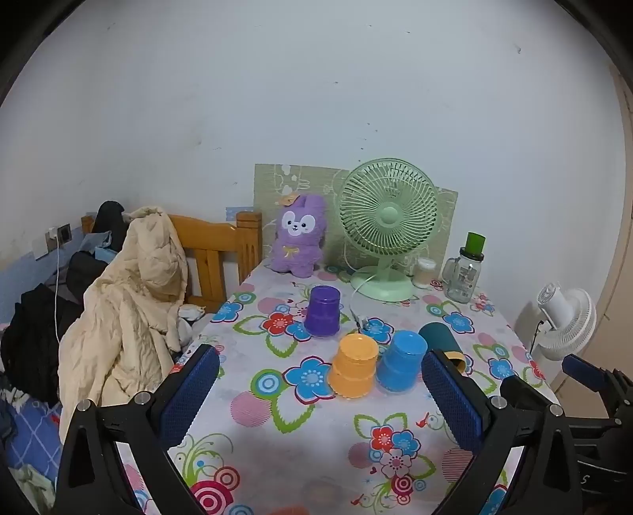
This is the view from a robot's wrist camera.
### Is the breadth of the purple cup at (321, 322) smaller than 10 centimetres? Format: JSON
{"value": true}

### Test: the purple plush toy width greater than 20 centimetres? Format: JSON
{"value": false}

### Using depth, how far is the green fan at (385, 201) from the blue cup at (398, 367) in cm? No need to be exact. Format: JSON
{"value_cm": 31}

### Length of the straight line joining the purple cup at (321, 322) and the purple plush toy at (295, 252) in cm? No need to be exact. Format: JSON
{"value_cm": 26}

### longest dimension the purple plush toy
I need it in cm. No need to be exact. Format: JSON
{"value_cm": 22}

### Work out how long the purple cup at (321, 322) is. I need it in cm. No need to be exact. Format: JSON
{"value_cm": 9}

